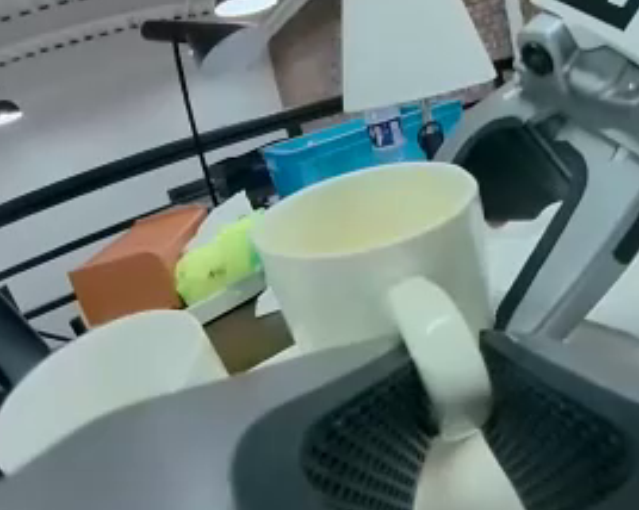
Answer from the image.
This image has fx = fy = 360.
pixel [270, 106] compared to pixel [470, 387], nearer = Pixel [470, 387].
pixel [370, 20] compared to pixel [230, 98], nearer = Pixel [370, 20].
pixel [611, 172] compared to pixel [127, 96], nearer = Pixel [611, 172].
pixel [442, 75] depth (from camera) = 14 in.
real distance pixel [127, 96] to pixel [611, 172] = 219 in.
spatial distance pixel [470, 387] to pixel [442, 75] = 15 in.
